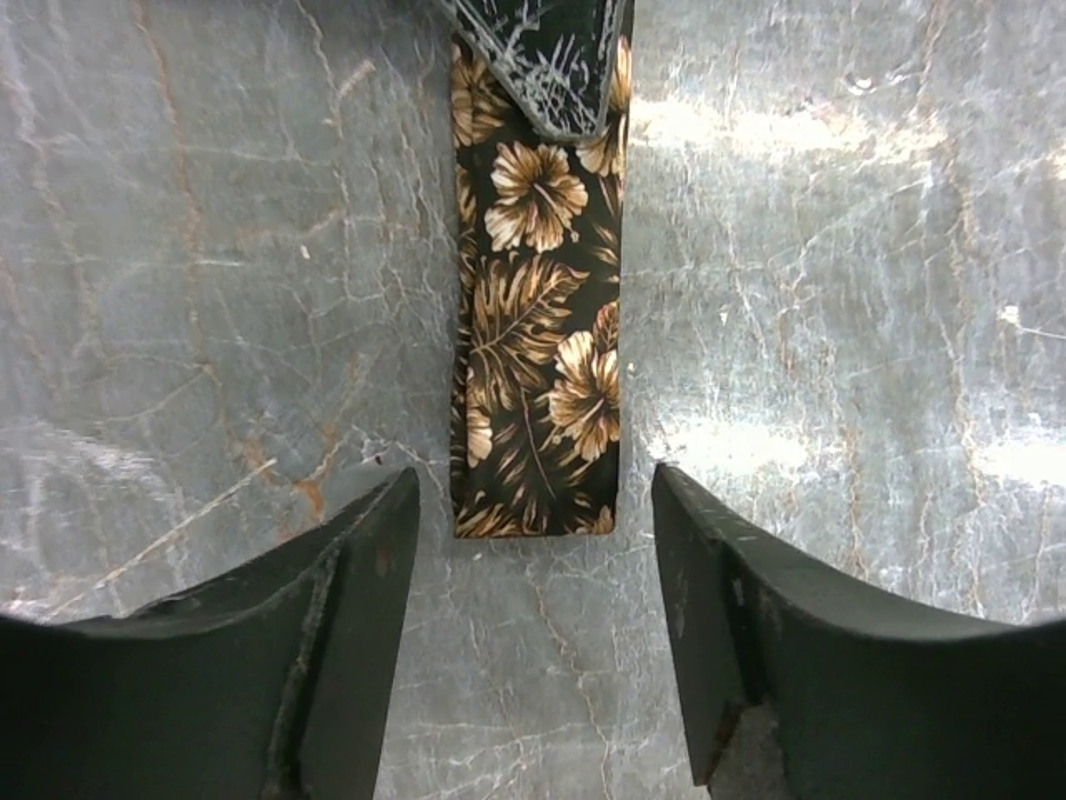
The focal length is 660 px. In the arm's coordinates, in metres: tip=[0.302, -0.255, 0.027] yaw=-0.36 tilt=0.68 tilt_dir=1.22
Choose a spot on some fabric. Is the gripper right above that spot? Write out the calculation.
Fabric: pixel (535, 390)
Where the gripper would land: (535, 479)
Gap right in the picture ≈ 0.000 m
Gap up in the picture ≈ 0.021 m
Picture right, in the arm's axes = (cos(yaw), sin(yaw)) = (cos(-0.36), sin(-0.36)) = (0.936, -0.352)
Picture up, in the arm's axes = (-sin(yaw), cos(yaw)) = (0.352, 0.936)
Move = gap right × picture right + gap up × picture up = 0.000 × (0.936, -0.352) + 0.021 × (0.352, 0.936) = (0.007, 0.020) m
Target = tip + move = (0.302, -0.255) + (0.007, 0.020) = (0.309, -0.235) m
Length of the move = √(0.007² + 0.020²) = 0.021 m
Lined up (within 0.02 m)? 0.021 ≥ 0.02, so no
